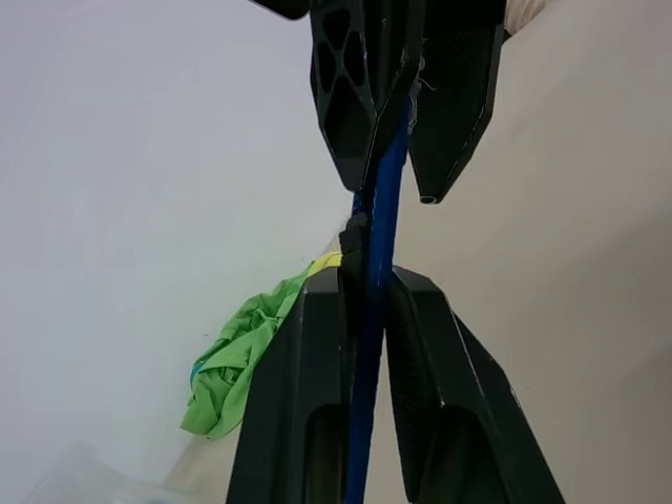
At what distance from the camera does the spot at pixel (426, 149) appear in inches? approximately 4.6in
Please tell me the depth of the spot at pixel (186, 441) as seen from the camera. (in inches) approximately 22.3in
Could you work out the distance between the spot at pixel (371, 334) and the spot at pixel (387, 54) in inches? approximately 2.2in
